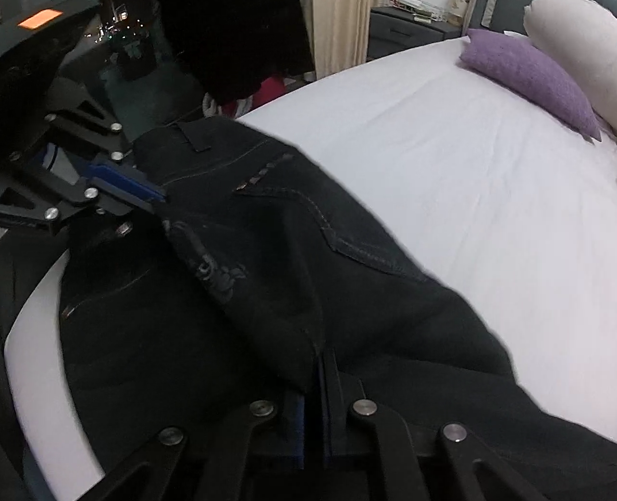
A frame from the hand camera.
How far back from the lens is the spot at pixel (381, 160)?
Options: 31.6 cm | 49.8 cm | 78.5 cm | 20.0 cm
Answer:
31.6 cm
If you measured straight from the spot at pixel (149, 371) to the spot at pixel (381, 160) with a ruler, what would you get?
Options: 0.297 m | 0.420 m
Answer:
0.297 m
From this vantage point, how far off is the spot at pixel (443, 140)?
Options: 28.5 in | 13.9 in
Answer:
13.9 in
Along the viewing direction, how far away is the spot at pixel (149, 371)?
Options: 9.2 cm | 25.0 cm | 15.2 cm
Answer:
15.2 cm
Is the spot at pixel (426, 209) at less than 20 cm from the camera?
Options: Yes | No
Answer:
No
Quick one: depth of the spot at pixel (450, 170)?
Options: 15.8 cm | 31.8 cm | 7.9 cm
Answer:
31.8 cm
